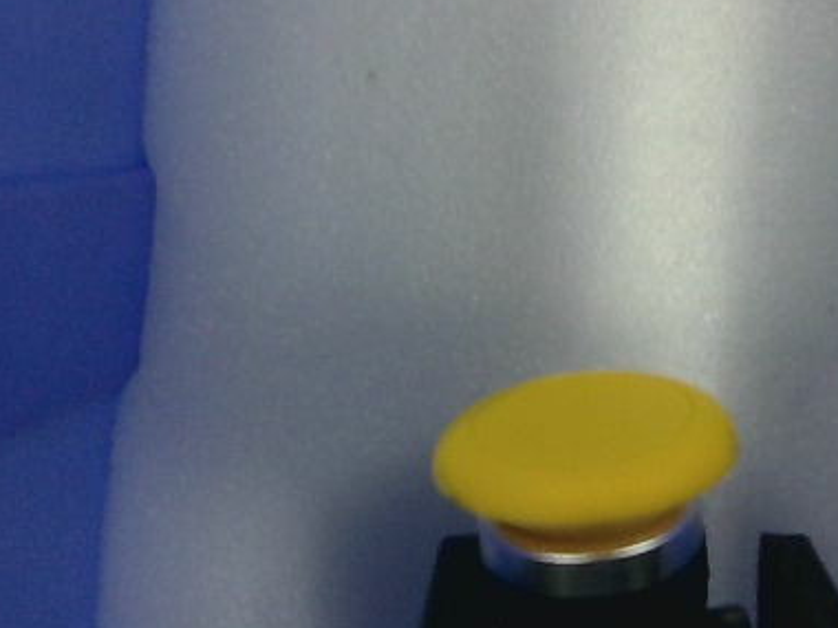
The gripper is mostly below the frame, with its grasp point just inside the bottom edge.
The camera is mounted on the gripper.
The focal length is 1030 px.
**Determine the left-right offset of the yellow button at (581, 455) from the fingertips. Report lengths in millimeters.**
left 7

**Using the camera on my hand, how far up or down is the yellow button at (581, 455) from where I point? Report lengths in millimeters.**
up 31

